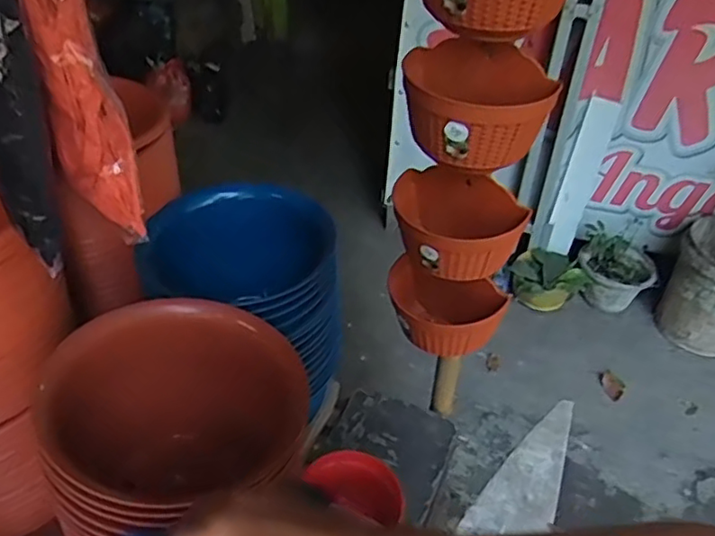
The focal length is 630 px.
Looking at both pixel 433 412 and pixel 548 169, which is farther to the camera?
pixel 548 169

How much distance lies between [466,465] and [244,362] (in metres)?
1.054

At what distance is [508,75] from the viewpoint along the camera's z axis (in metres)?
0.866

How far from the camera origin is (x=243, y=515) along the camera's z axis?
35.2cm

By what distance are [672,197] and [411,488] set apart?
56.41 inches

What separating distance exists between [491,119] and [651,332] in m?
1.584

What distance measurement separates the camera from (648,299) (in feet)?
6.839

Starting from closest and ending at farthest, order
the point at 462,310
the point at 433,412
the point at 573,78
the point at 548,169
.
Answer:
1. the point at 462,310
2. the point at 433,412
3. the point at 573,78
4. the point at 548,169

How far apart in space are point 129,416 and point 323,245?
1.234ft

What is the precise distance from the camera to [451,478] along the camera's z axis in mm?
1659

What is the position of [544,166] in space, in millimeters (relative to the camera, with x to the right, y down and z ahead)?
(633, -343, 2140)

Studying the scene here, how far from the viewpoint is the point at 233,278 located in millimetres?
1094

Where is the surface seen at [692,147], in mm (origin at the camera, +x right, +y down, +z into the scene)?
(1022, -366, 1926)

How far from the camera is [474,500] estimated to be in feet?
5.293

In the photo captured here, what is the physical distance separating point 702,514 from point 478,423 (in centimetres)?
59.7

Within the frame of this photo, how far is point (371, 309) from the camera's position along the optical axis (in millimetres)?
2038

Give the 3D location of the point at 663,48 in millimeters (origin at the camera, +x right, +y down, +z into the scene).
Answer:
(876, -631, 1812)

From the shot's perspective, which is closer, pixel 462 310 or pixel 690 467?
pixel 462 310

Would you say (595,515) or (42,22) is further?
(595,515)

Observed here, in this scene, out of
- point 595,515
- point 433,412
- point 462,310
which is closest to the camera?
point 462,310

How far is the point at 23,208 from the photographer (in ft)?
1.827

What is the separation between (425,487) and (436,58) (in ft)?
2.498

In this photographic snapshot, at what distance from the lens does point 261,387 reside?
0.826 meters
